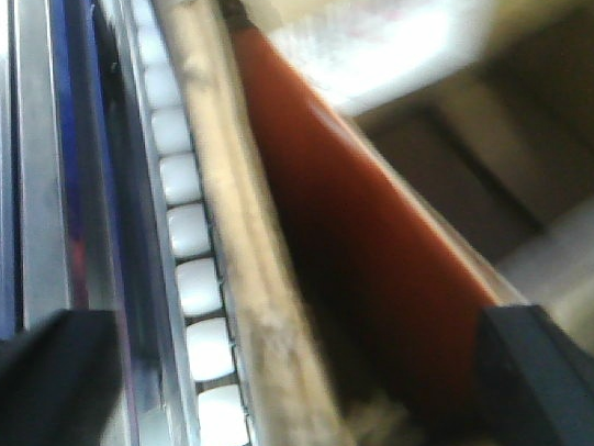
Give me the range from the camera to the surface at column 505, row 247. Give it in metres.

0.331 metres

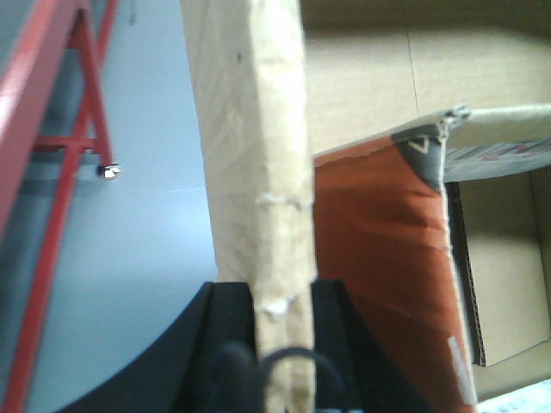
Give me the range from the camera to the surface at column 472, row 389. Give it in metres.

0.143 metres

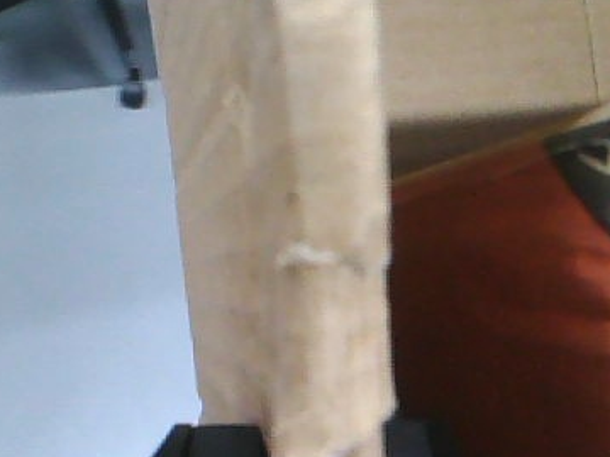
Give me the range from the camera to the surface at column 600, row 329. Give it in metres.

0.162 metres

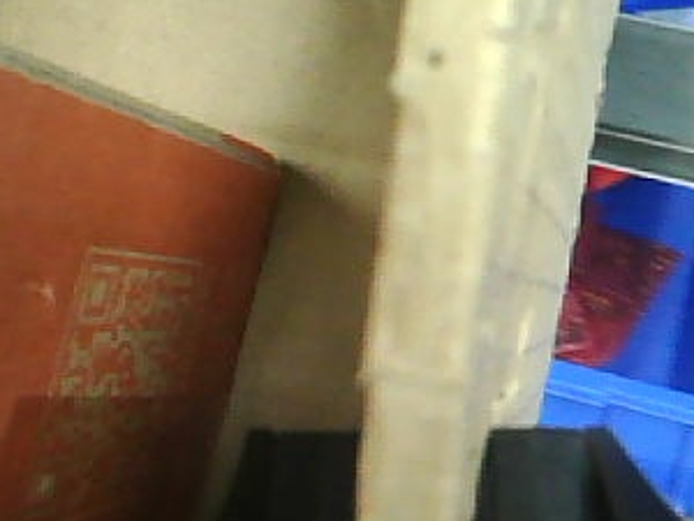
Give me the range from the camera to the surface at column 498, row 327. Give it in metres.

0.096 metres

